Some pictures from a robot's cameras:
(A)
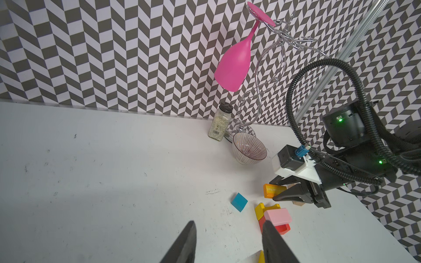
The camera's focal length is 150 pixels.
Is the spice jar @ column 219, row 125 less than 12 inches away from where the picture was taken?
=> no
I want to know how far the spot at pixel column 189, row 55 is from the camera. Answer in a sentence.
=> Judging by eye, the spot at pixel column 189, row 55 is 17.1 inches from the camera.
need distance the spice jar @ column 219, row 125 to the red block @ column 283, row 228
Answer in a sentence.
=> Measured point to point, the spice jar @ column 219, row 125 and the red block @ column 283, row 228 are 12.1 inches apart.
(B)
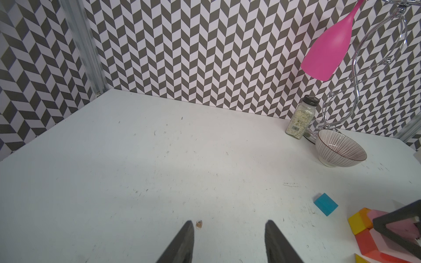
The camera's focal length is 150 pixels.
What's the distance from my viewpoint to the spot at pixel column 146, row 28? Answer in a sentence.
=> Seen from the camera, the spot at pixel column 146, row 28 lies at a depth of 16.0 inches.
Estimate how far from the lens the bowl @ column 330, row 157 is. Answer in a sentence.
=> From the lens, the bowl @ column 330, row 157 is about 13.9 inches away.
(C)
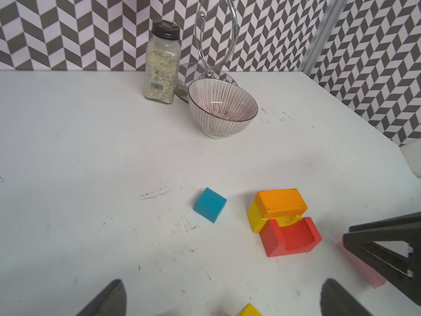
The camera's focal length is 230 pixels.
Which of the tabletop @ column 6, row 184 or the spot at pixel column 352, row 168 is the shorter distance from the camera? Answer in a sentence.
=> The tabletop @ column 6, row 184 and the spot at pixel column 352, row 168 differ in depth, and the closer of them is the tabletop @ column 6, row 184.
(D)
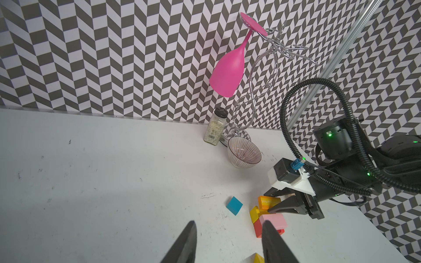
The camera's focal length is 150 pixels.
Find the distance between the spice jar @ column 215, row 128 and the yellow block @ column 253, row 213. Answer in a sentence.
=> Measured point to point, the spice jar @ column 215, row 128 and the yellow block @ column 253, row 213 are 10.0 inches apart.
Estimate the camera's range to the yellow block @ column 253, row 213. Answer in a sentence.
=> The yellow block @ column 253, row 213 is at a depth of 14.1 inches.
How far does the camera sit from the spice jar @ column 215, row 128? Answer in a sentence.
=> The camera depth at the spice jar @ column 215, row 128 is 18.6 inches.
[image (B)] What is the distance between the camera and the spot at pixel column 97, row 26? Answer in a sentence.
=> The range from the camera to the spot at pixel column 97, row 26 is 15.8 inches.
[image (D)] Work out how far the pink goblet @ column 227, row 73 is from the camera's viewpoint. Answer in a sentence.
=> The pink goblet @ column 227, row 73 is at a depth of 15.3 inches.
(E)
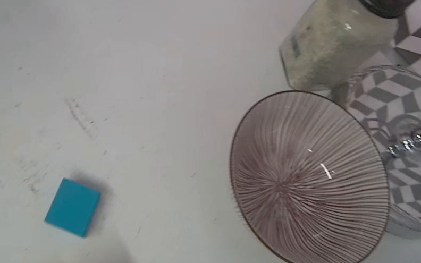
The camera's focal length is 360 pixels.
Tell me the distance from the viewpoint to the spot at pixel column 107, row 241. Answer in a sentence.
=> The distance between the camera and the spot at pixel column 107, row 241 comes out to 9.9 inches.
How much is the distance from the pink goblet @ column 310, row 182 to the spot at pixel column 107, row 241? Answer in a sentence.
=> The segment joining the pink goblet @ column 310, row 182 and the spot at pixel column 107, row 241 has a length of 6.2 inches.
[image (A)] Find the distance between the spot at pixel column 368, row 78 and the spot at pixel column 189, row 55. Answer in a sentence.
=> distance from the spot at pixel column 368, row 78 to the spot at pixel column 189, row 55 is roughly 28.2 inches
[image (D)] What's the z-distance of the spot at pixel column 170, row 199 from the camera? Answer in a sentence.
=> In camera coordinates, the spot at pixel column 170, row 199 has a depth of 12.5 inches.
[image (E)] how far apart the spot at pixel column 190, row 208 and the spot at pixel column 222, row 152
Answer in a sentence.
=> A string stretched from the spot at pixel column 190, row 208 to the spot at pixel column 222, row 152 would measure 2.0 inches.
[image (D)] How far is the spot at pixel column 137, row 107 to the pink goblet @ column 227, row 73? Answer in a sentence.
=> The spot at pixel column 137, row 107 and the pink goblet @ column 227, row 73 sit about 12.0 inches from each other.
